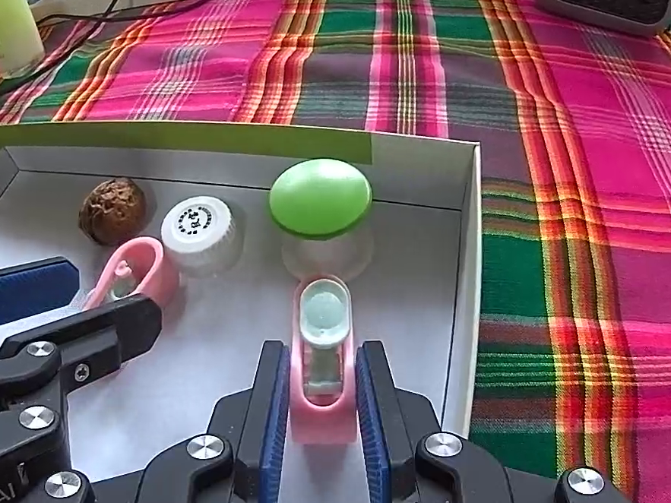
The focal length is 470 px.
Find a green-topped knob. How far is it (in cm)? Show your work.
Pixel: (318, 197)
Edge pixels: (267, 199), (371, 199)
Apparent size = 371 - 267 = 104 px
Real size ≈ 3.3 cm
Distance = focal length * real size / apparent size = 470 * 3.3 / 104 = 14.9 cm
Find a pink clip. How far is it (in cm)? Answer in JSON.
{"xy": [137, 273], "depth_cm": 16.3}
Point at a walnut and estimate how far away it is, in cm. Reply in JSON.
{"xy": [113, 210], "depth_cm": 17.0}
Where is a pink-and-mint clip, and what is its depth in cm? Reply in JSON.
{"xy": [322, 361], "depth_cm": 12.3}
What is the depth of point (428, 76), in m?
0.229
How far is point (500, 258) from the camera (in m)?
0.164
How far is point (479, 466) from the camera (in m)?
0.073
